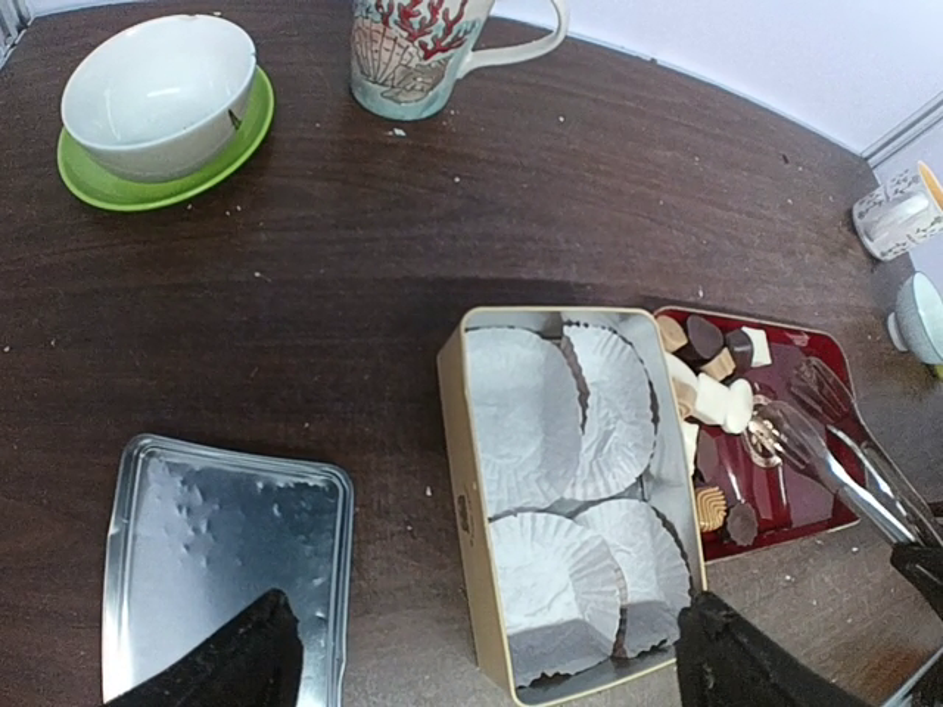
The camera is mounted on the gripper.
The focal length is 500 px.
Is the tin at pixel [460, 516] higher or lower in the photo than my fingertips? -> higher
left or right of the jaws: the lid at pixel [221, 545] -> left
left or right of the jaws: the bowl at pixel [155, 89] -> left
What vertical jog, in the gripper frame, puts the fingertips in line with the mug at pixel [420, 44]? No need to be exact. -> 16 centimetres up
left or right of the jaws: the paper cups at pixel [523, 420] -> right
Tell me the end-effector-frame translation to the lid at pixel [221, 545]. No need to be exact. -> 13 centimetres left; 8 centimetres down; 9 centimetres forward
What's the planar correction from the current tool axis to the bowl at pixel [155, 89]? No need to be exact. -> 21 centimetres left; 15 centimetres up
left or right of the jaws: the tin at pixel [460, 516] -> left
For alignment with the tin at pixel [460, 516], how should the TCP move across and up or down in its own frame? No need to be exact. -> 1 centimetre left; 8 centimetres down
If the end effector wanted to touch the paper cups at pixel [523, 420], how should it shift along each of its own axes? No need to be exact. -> 2 centimetres right; 5 centimetres down; 18 centimetres forward
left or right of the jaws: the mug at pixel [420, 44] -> left
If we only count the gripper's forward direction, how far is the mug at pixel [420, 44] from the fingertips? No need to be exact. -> 24 centimetres
